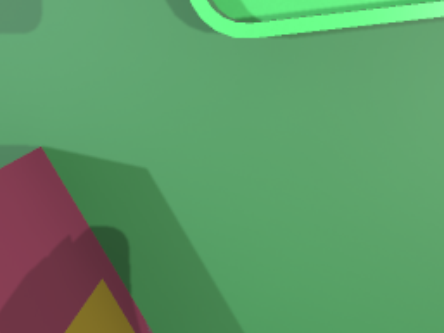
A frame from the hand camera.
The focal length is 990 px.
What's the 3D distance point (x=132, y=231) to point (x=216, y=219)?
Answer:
2.0 cm
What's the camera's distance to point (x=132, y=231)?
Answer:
23.2 cm
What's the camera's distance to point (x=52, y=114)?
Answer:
22.9 cm
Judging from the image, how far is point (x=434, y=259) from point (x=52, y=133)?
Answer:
9.3 cm
